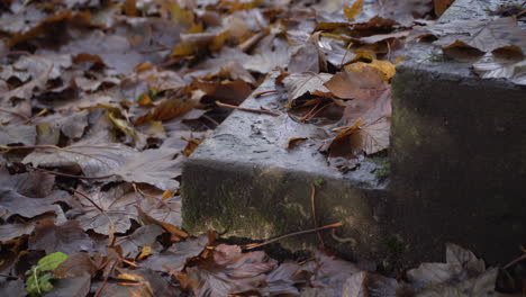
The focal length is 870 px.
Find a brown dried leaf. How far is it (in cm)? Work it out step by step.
Position in the image: (177, 254)
Edge pixels: (142, 266), (209, 241)
Apparent span = sqrt((209 - 142)^2 + (266 - 241)^2) = 72 px
Actual span ≈ 9.0 cm
Distance from the camera = focal length * actual span / apparent span = 870 * 9.0 / 72 = 108.8 cm
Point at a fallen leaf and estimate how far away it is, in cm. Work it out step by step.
Position in the image: (152, 168)
Edge pixels: (111, 171), (180, 168)
Apparent span = sqrt((180 - 111)^2 + (171 - 168)^2) = 69 px
Actual span ≈ 10.2 cm
Distance from the camera = focal length * actual span / apparent span = 870 * 10.2 / 69 = 128.6 cm
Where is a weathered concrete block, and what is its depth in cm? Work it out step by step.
Position in the image: (279, 183)
Edge pixels: (189, 159), (380, 215)
Apparent span = sqrt((380 - 189)^2 + (215 - 159)^2) = 199 px
Actual span ≈ 24.7 cm
Distance from the camera = focal length * actual span / apparent span = 870 * 24.7 / 199 = 108.0 cm
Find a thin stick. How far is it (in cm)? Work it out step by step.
Position in the image: (291, 234)
Edge pixels: (243, 248), (341, 223)
Apparent span = sqrt((341 - 243)^2 + (248 - 223)^2) = 101 px
Actual span ≈ 12.8 cm
Distance from the camera = focal length * actual span / apparent span = 870 * 12.8 / 101 = 110.3 cm
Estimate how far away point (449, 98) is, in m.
0.938
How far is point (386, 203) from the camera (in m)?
1.023
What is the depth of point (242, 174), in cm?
106.8
